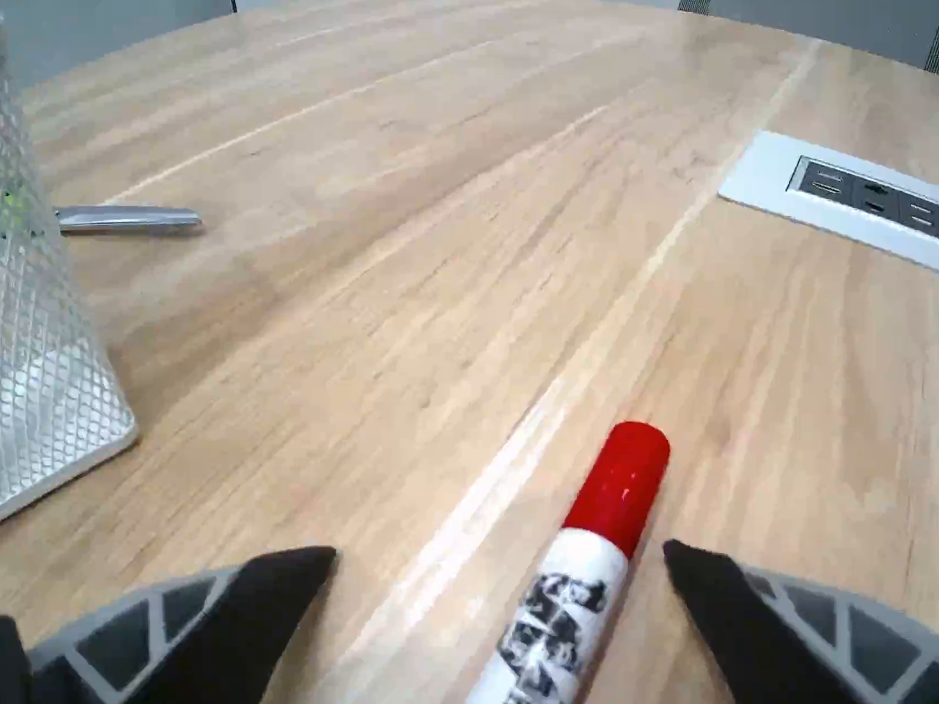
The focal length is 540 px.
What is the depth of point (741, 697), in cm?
8.4
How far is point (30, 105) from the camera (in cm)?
44.8
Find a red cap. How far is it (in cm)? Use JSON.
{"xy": [620, 487], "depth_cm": 11.9}
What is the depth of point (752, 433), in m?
0.152
